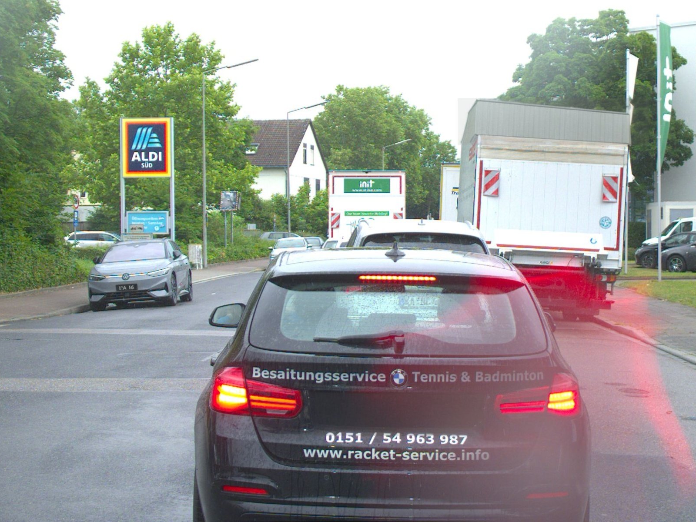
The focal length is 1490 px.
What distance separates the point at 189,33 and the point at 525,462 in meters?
69.3

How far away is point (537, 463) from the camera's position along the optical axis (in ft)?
19.7

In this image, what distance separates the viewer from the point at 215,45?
73.4m

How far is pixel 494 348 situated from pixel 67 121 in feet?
111

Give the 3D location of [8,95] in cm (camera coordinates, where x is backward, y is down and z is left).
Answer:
(-3552, -393, 809)

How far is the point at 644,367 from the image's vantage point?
17687mm

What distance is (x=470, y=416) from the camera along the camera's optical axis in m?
5.99

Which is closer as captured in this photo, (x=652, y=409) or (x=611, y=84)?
(x=652, y=409)

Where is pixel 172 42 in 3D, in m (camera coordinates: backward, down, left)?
(-73.90, -10.75, 8.71)

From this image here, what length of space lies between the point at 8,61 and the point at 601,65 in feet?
153

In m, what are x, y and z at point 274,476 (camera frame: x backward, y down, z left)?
(-5.92, 0.85, 0.29)

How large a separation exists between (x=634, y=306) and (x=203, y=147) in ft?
149

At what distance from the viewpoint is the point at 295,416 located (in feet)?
19.9

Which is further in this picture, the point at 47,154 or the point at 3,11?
the point at 47,154

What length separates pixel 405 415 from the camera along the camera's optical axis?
6.04 metres

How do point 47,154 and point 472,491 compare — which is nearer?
point 472,491

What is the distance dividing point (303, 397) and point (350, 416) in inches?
8.1

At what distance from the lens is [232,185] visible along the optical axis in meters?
73.7

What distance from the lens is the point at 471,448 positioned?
5.95 meters

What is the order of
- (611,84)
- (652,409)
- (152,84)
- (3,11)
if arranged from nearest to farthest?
(652,409) < (3,11) < (152,84) < (611,84)

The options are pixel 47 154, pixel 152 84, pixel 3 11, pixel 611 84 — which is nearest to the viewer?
pixel 3 11

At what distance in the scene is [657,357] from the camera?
19.4 m

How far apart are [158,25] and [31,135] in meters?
35.1
